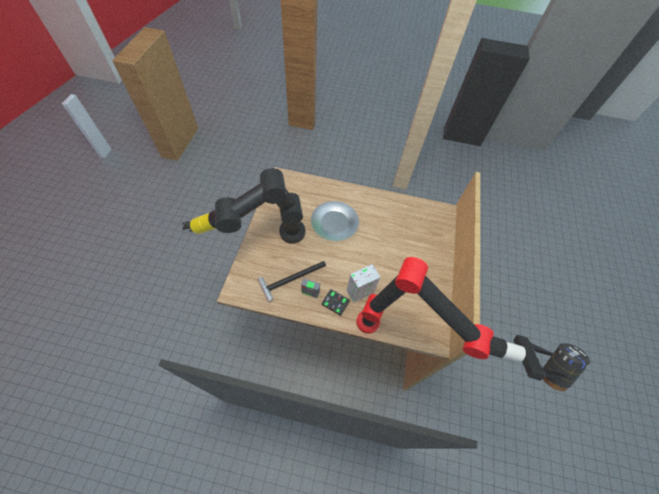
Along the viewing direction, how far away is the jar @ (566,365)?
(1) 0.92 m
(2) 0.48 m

1

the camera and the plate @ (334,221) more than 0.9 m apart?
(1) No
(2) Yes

2

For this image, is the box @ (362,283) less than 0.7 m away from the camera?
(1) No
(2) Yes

1

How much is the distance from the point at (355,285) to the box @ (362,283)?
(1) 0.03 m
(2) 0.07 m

1

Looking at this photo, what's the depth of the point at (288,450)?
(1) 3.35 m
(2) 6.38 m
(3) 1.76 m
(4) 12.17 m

3

